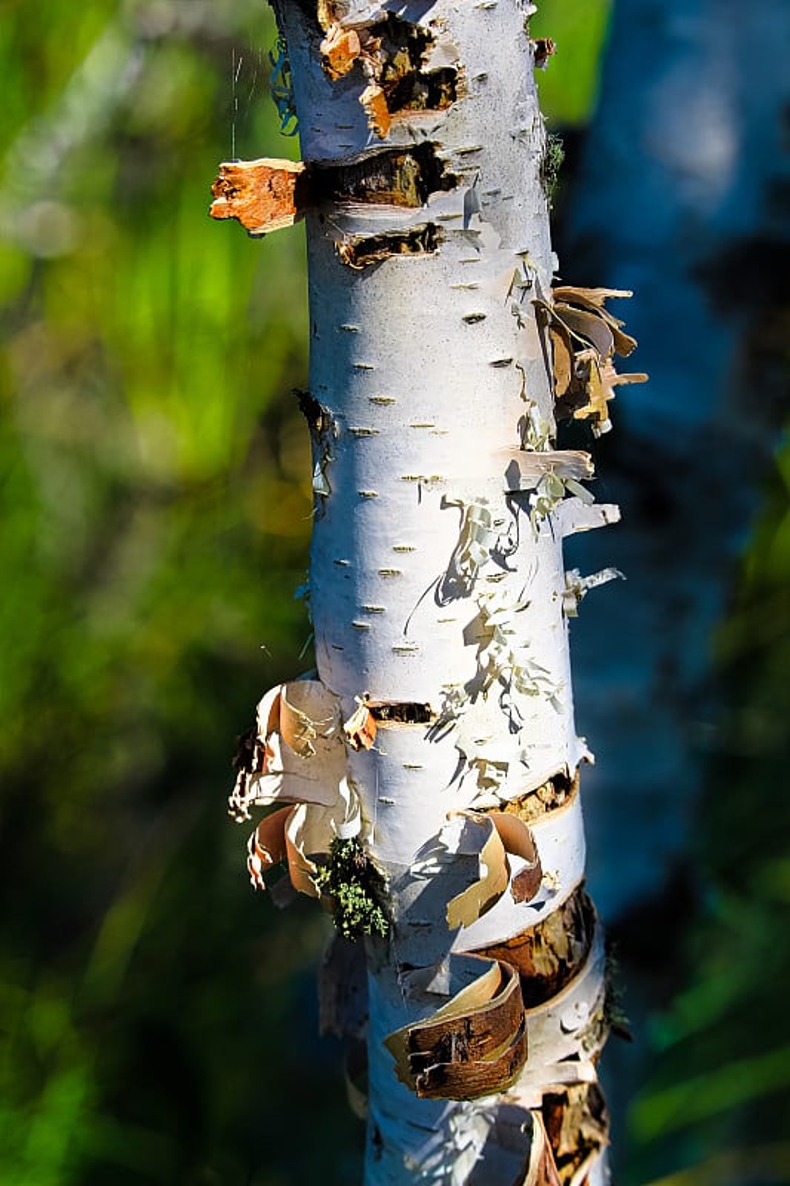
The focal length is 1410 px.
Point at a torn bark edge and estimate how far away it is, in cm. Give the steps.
Location: (466, 1039)
Edge pixels: (412, 1090), (519, 991)
Apparent size = √((519 − 412)² + (1090 − 991)²) = 146 px
Real size ≈ 4.9 cm
Depth = focal length × real size ÷ apparent size = 1410 × 4.9 ÷ 146 = 47.3 cm
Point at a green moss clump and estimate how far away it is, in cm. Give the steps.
Location: (353, 890)
Edge pixels: (337, 838), (366, 934)
Apparent size = √((366 − 337)² + (934 − 838)²) = 100 px
Real size ≈ 3.6 cm
Depth = focal length × real size ÷ apparent size = 1410 × 3.6 ÷ 100 = 50.8 cm
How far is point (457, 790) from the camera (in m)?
0.483
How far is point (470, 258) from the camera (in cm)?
43.5
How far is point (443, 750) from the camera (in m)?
0.478
